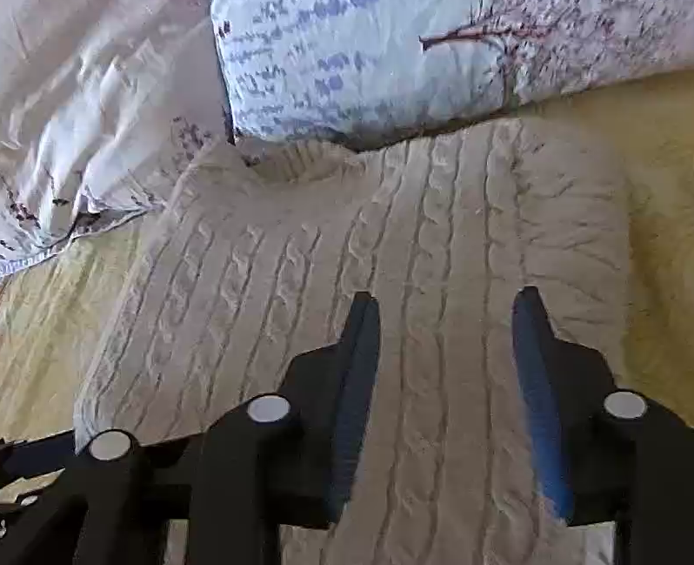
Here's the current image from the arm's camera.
ok so the spot at (x=103, y=454) and the spot at (x=483, y=444), which one is further away from the camera in this shot
Answer: the spot at (x=483, y=444)
Give me the direct distance from the spot at (x=570, y=37) to the spot at (x=103, y=454). (in metres)
Answer: 0.258 m
Could you check if the spot at (x=235, y=70) is closer to the camera than 0.2 m? True or false?
Answer: false
What's the range from the camera to the spot at (x=181, y=105) in metres?
Answer: 0.358 m
how far apart the spot at (x=538, y=271) and the spot at (x=235, y=70)
(in metres)
Answer: 0.233 m
